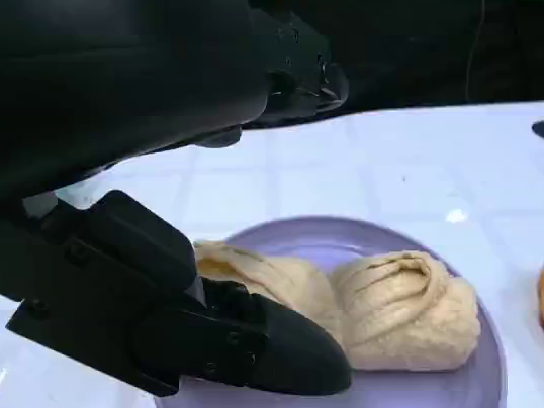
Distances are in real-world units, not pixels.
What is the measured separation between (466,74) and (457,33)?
0.079m

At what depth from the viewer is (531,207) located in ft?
1.099

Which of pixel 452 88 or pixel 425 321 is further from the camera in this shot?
pixel 452 88

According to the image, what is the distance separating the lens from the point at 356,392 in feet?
0.707

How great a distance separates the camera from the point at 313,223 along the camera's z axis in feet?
1.022

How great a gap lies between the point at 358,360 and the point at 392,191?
0.203m

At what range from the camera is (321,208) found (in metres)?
0.361

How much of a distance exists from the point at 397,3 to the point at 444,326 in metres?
0.680

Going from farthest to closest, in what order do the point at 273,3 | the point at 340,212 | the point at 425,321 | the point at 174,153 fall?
the point at 273,3, the point at 174,153, the point at 340,212, the point at 425,321

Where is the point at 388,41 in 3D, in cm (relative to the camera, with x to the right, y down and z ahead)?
(21.8, -30.4, 74.8)

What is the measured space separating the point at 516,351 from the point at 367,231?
0.120m

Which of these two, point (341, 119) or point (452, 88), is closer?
point (341, 119)

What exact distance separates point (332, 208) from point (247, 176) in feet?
0.335

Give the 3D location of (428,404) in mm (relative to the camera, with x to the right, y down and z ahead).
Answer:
(82, 106, 205)

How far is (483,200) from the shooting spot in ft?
1.143

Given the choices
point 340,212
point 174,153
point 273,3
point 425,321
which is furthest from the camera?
point 273,3

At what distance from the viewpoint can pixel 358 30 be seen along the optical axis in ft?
2.449

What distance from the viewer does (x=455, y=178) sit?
1.240ft

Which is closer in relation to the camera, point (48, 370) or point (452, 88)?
point (48, 370)

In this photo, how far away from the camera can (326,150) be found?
1.443ft

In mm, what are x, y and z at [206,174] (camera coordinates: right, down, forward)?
(-69, -32, 425)

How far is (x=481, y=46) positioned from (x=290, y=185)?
1.847 ft

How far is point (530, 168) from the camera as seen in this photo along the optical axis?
0.380 metres
